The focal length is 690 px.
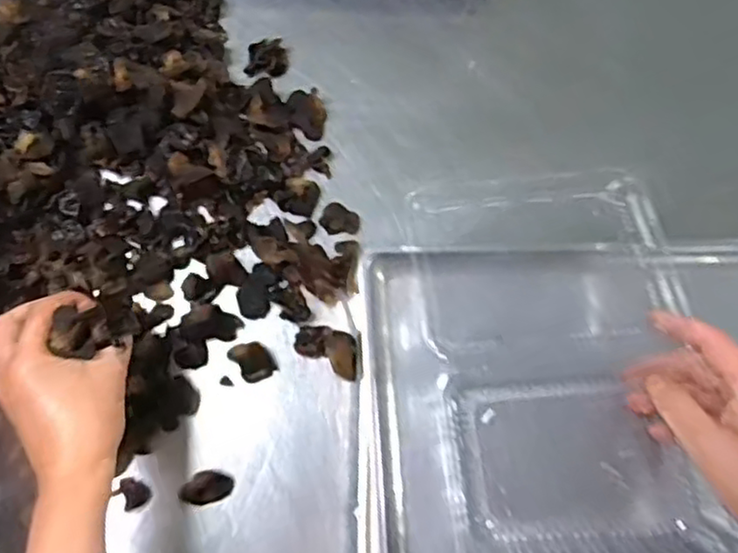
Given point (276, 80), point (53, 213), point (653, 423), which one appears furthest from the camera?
point (276, 80)

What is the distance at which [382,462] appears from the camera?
0.51 metres

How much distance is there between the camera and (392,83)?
2.283 feet

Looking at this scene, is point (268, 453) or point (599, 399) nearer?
point (599, 399)

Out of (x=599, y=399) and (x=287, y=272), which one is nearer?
(x=599, y=399)

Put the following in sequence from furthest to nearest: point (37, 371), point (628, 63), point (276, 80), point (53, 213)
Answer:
1. point (628, 63)
2. point (276, 80)
3. point (53, 213)
4. point (37, 371)

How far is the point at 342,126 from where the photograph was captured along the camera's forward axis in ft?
2.22

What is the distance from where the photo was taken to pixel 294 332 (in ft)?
2.05

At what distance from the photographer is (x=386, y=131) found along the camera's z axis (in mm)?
680

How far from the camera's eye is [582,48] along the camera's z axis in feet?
2.43

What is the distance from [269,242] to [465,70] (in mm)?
281

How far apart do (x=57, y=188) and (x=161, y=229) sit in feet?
0.34

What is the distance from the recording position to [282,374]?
61.7cm

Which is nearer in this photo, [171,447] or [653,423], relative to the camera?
[653,423]

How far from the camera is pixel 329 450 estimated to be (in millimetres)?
616

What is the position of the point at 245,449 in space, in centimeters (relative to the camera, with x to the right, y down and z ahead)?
(-10.8, 14.3, 60.0)

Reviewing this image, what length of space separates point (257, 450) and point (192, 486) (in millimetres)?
60

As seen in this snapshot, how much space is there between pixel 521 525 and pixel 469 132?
353 mm

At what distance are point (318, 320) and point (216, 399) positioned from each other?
11.2cm

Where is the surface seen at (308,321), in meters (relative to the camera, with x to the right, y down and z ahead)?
(-0.058, 0.037, 0.627)

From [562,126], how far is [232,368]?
0.40 metres

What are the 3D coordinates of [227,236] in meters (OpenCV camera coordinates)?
(-0.132, -0.037, 0.620)

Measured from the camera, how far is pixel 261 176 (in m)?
0.65
